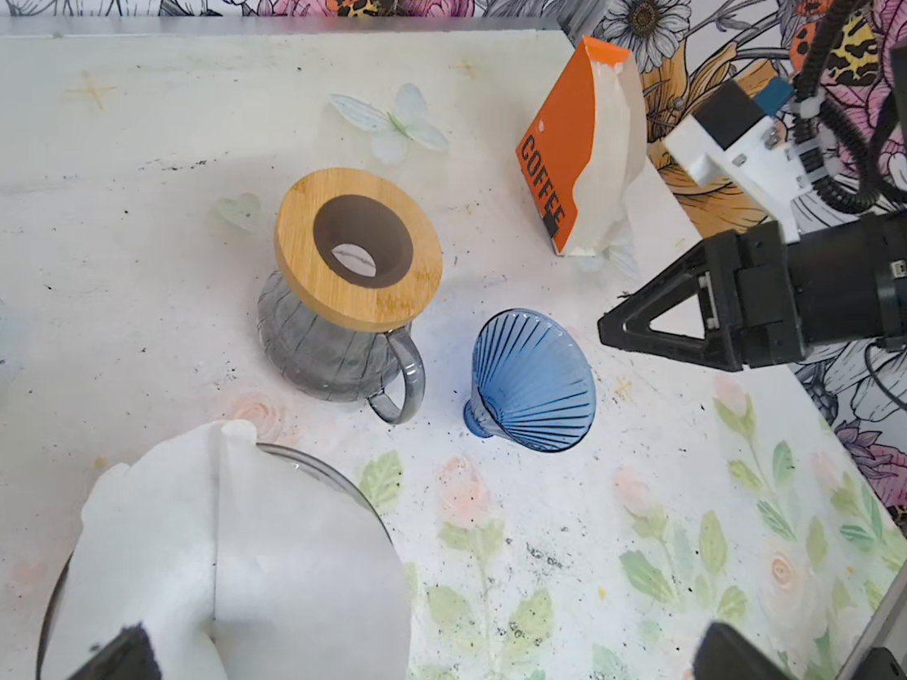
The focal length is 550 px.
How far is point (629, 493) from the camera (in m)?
0.46
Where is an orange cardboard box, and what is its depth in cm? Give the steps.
Location: (583, 145)
Edge pixels: (527, 131), (643, 165)
Apparent span = sqrt((643 - 527)^2 + (165 - 131)^2) = 121 px
Real span: about 11.9 cm
Depth = focal length * real span / apparent span = 550 * 11.9 / 121 = 54.1 cm
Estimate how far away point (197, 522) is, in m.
0.20
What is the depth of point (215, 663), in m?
0.21
